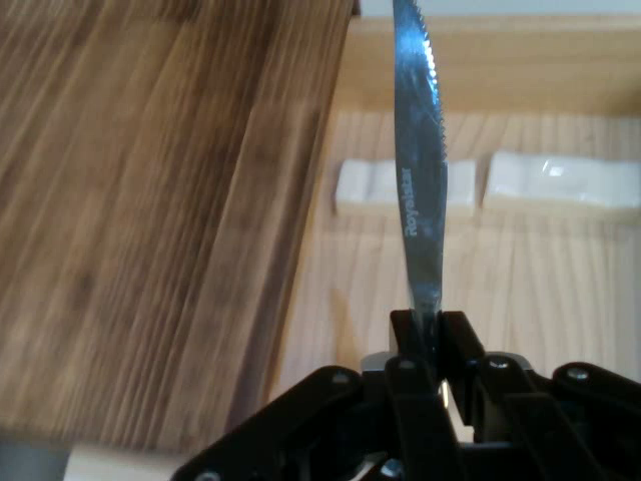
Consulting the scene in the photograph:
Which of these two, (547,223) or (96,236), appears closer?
(96,236)

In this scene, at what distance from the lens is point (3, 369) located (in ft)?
1.131

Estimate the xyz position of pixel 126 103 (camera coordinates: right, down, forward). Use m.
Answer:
(-0.136, -0.095, 0.425)

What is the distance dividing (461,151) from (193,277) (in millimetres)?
249

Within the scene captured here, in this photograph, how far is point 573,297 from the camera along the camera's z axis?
41.8 centimetres

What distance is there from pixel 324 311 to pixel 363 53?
0.198 meters

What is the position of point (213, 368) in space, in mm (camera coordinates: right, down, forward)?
(-57, 68, 323)

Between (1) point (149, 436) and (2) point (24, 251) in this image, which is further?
(2) point (24, 251)

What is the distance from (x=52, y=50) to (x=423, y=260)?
1.308 feet

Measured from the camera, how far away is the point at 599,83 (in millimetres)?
452

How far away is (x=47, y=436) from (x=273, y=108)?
9.21 inches

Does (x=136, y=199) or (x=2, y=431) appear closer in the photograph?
(x=2, y=431)

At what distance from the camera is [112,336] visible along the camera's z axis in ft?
1.125

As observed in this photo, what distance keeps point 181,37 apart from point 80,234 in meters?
0.167

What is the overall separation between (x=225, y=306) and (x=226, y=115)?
0.136 metres

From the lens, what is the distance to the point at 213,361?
12.80 inches

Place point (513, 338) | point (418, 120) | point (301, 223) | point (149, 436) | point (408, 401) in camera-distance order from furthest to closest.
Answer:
point (513, 338), point (301, 223), point (149, 436), point (418, 120), point (408, 401)

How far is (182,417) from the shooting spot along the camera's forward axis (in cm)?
31.4

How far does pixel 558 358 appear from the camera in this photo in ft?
1.311

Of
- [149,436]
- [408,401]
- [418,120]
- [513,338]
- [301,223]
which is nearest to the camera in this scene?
[408,401]

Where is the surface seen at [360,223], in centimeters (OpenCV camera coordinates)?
(3.1, -1.2, 47.5)

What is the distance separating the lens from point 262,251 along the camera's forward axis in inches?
13.84

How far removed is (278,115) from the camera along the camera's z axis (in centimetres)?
39.5
